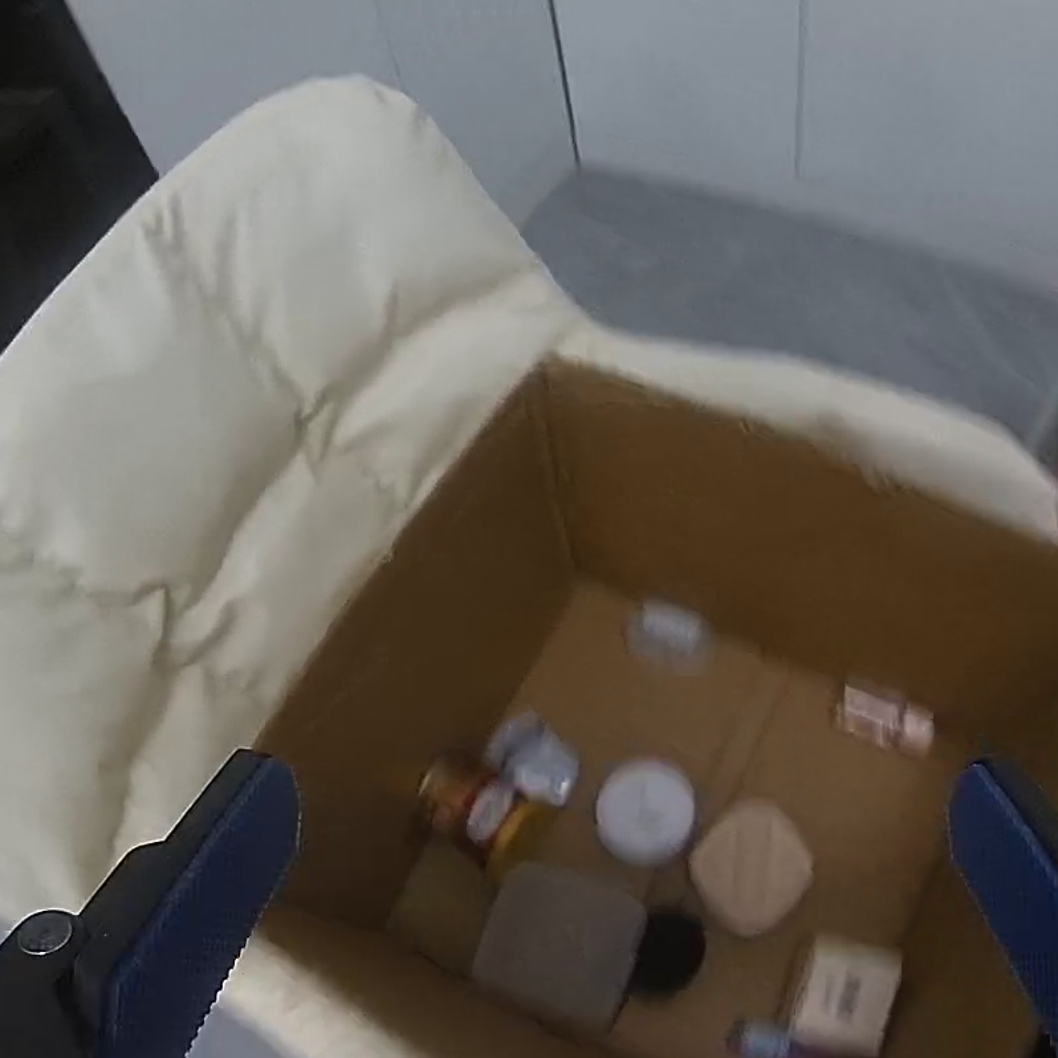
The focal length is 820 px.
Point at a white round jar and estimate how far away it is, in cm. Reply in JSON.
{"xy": [647, 812], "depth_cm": 44.8}
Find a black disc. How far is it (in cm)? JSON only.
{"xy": [674, 951], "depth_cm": 40.9}
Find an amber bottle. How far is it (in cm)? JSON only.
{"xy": [475, 805], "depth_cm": 41.8}
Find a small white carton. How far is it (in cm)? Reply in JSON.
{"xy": [846, 997], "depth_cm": 36.1}
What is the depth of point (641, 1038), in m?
0.391
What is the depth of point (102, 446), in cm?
34.6
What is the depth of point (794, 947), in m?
0.412
